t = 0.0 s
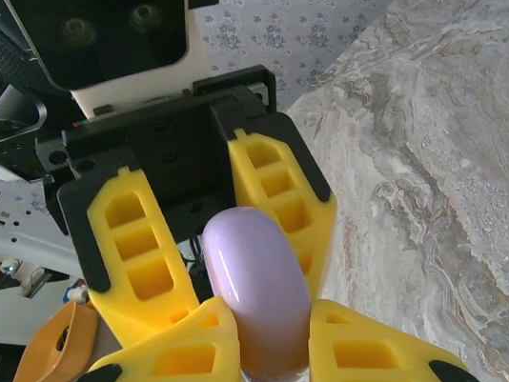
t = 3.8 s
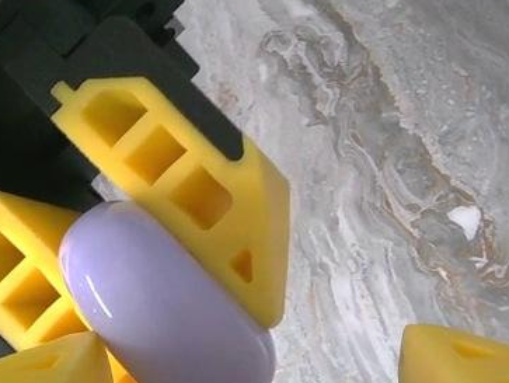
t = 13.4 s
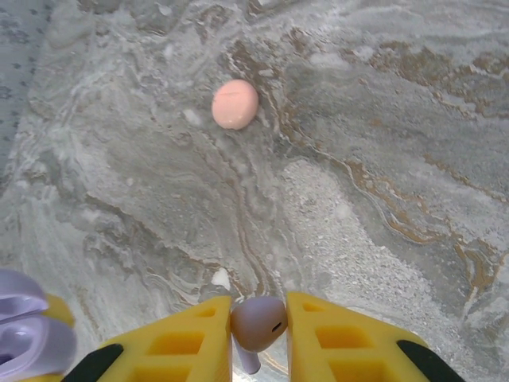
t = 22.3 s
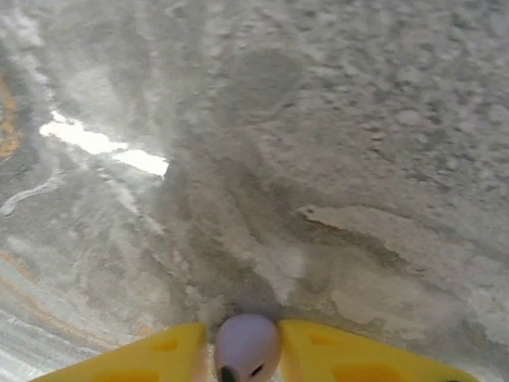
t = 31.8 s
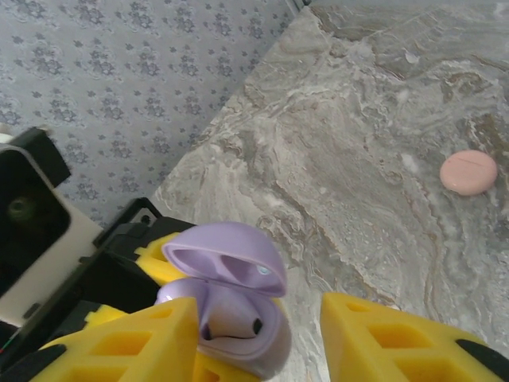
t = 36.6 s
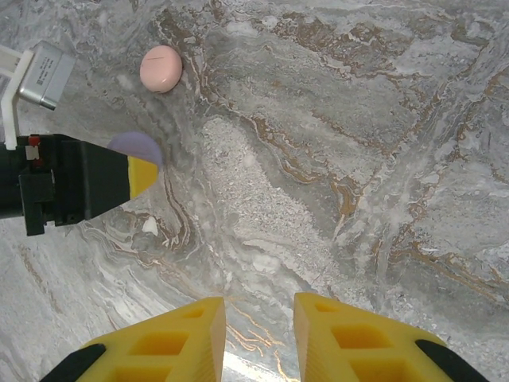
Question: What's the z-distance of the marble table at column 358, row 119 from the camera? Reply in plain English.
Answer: The marble table at column 358, row 119 sits about 0.248 m away.

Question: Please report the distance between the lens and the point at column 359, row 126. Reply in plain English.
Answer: The depth is 0.247 m.

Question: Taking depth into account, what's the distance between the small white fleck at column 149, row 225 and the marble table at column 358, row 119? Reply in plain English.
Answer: About 0.226 m.

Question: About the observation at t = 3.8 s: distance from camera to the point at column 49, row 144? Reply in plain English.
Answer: Depth: 0.137 m.

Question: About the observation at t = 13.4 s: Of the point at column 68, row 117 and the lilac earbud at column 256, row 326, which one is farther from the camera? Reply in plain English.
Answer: The point at column 68, row 117, it's more distant.

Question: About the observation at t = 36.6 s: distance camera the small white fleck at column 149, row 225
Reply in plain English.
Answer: 0.323 m, roughly.

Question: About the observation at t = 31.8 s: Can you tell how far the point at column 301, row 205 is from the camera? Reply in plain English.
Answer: Its depth is about 0.441 m.

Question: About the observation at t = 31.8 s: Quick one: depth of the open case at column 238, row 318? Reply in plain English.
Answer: It's 0.096 m away.

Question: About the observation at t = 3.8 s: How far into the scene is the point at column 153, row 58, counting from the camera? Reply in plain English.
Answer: Approximately 0.101 m.

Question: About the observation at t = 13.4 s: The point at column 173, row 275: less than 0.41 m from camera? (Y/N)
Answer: Y

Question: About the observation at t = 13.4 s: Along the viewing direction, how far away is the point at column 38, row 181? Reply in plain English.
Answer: Roughly 0.494 m from the viewpoint.

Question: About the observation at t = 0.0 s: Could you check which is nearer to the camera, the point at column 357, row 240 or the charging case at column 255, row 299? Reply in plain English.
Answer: The charging case at column 255, row 299, it seems.

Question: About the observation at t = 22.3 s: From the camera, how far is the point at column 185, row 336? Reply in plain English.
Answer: Depth: 0.082 m.

